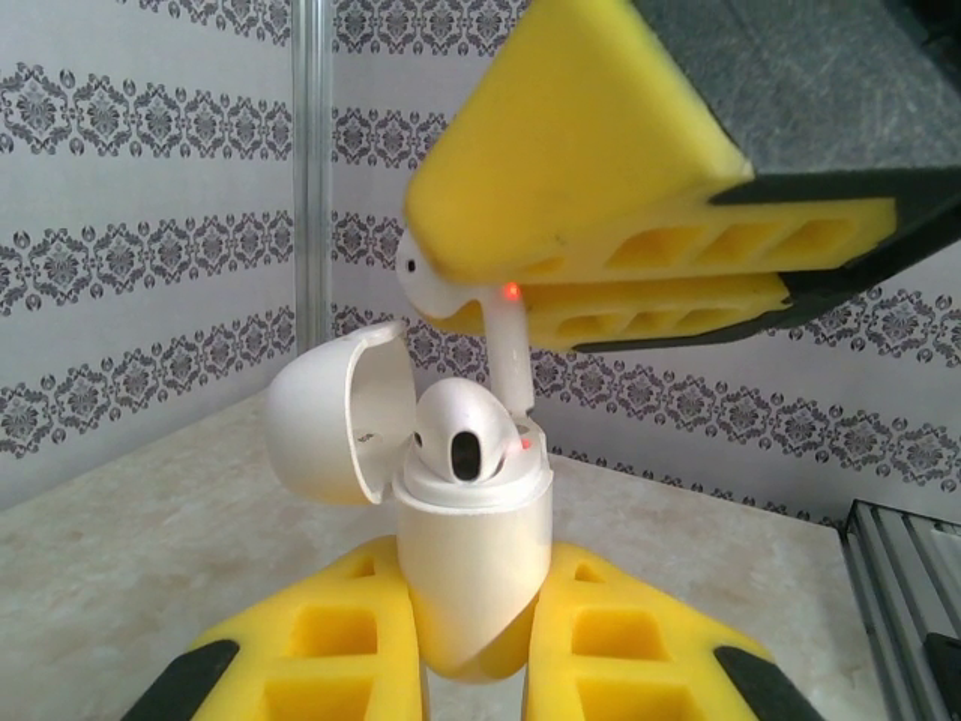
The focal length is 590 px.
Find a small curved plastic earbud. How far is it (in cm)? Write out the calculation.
Pixel: (466, 434)
Edge pixels: (424, 394), (498, 469)
Span in pixels = √((498 − 424)² + (469 − 394)²) = 105 px
Actual span ≈ 1.3 cm
Distance from the camera = focal length × actual span / span in pixels = 590 × 1.3 / 105 = 7.3 cm
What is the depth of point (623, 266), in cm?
8.0
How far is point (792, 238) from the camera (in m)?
0.082
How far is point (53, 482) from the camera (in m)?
0.571
